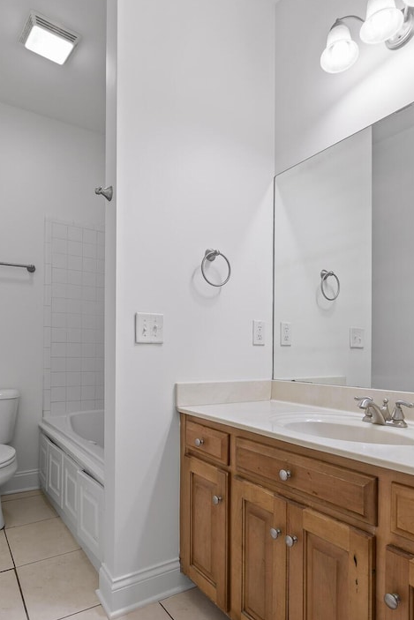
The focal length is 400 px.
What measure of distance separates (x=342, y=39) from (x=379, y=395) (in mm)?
1360

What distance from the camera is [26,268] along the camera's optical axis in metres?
2.80

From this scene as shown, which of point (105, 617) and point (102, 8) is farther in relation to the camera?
point (102, 8)

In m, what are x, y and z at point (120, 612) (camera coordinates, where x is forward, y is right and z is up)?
(1.38, -0.32, -1.14)

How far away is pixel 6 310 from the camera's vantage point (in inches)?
106

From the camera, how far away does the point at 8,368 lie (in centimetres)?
267

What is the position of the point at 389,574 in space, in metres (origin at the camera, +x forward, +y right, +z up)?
(0.78, 0.38, -0.55)

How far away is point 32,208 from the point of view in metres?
2.88

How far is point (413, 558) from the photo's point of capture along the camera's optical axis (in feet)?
2.44

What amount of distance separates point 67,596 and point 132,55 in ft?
7.01

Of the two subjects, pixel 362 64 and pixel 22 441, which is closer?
pixel 362 64

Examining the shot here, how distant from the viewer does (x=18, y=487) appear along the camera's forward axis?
261 centimetres

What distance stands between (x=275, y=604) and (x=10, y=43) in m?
2.95

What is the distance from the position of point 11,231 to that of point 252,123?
5.79 ft

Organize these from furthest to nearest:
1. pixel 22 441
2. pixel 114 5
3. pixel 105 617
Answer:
pixel 22 441 > pixel 114 5 > pixel 105 617

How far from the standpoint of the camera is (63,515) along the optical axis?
2.15 m

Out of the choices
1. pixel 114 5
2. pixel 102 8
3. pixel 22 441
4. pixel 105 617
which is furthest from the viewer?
pixel 22 441

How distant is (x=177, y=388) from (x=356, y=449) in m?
0.83

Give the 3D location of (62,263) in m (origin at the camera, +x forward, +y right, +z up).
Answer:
(2.97, -1.06, 0.33)

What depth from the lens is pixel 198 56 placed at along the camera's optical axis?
1.84 meters

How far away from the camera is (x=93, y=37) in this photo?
2328 millimetres

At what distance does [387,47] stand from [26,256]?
2350 mm
